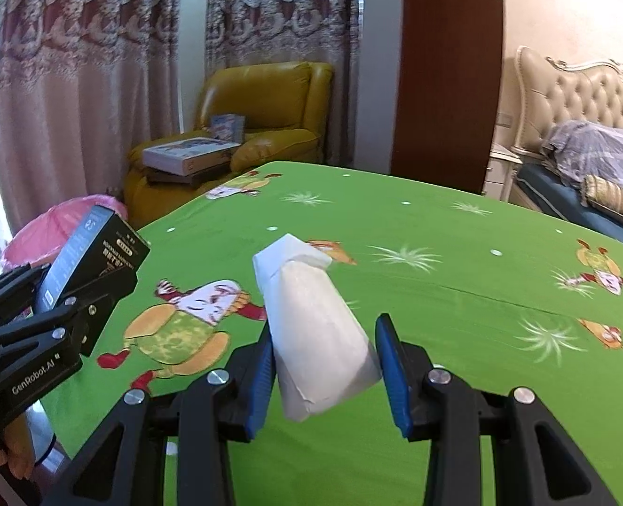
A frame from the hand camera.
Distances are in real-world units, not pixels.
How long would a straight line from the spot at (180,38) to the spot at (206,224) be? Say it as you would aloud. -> one hundred seventy-one centimetres
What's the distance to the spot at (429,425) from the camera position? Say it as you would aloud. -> six centimetres
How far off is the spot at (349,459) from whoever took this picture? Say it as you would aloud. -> thirteen centimetres
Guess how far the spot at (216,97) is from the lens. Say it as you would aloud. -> one hundred fifty-one centimetres
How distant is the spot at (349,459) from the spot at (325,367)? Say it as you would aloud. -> nine centimetres
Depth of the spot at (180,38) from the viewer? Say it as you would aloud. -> one hundred twenty-eight centimetres
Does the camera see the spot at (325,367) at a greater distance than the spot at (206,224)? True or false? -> false
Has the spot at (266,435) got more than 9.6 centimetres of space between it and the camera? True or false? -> true
